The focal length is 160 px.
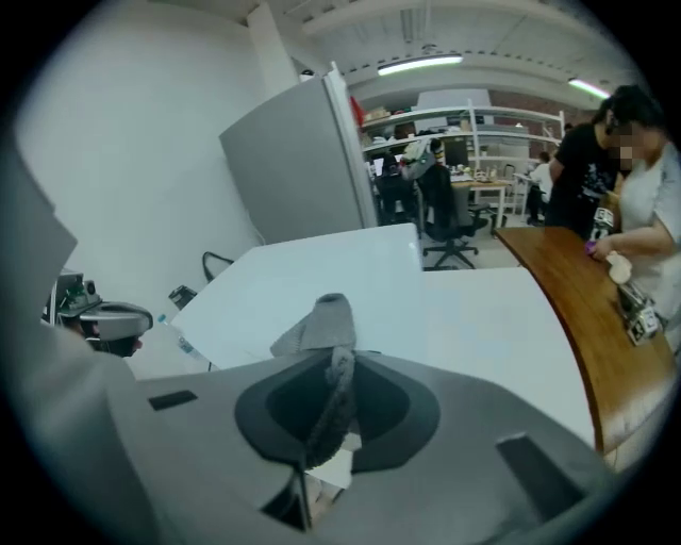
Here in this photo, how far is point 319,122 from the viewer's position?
44.3 centimetres

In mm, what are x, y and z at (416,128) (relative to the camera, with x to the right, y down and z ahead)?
(1341, -2534, 2165)

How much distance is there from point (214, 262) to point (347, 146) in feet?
2.368

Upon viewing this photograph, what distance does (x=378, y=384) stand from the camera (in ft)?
0.240

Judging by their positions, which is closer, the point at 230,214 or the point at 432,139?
the point at 230,214

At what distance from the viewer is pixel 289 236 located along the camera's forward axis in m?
0.732

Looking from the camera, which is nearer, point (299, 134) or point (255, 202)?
point (299, 134)

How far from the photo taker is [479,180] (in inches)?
62.80

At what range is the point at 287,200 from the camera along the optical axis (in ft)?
2.075

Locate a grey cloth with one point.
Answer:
(326,326)

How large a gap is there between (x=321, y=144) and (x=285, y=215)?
33.1 cm

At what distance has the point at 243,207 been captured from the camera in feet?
2.410

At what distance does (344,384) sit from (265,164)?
2.470 feet

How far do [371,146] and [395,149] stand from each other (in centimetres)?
41.5

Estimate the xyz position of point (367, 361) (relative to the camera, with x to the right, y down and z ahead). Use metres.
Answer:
(0.015, 0.054, 0.087)

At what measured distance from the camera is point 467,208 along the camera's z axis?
3.693 ft

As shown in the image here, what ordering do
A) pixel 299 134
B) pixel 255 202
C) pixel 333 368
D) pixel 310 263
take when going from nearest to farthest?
1. pixel 333 368
2. pixel 310 263
3. pixel 299 134
4. pixel 255 202

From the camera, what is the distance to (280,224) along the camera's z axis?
2.307 ft
